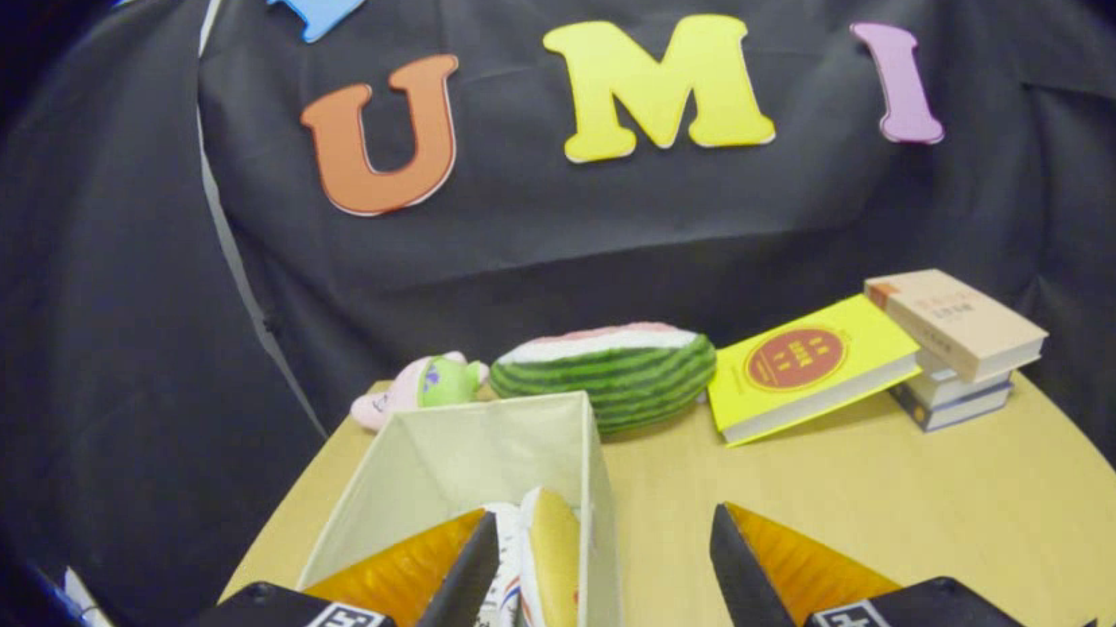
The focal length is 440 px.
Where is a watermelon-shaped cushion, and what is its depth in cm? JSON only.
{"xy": [638, 367], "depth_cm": 50.6}
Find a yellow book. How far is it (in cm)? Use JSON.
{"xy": [818, 363], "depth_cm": 49.3}
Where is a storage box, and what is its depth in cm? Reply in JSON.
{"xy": [458, 457], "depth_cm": 39.7}
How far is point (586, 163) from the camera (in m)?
0.653
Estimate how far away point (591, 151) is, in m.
0.645
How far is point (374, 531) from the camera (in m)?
0.288
